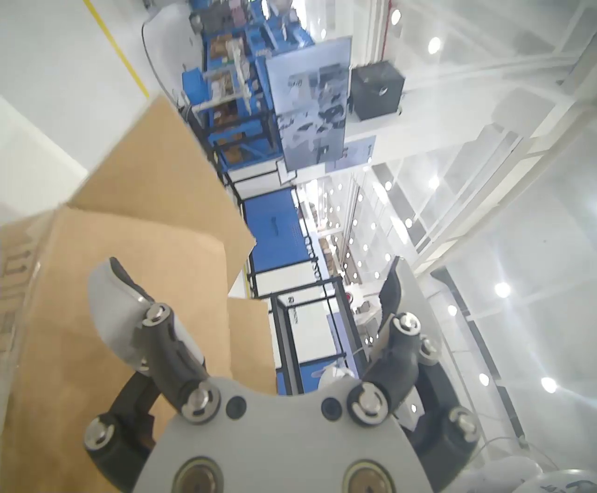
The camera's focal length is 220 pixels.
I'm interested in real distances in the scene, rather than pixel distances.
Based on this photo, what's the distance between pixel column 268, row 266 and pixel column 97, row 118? 2.60 metres
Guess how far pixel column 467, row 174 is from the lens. 4.13 metres
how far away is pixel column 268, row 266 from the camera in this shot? 3.45 metres
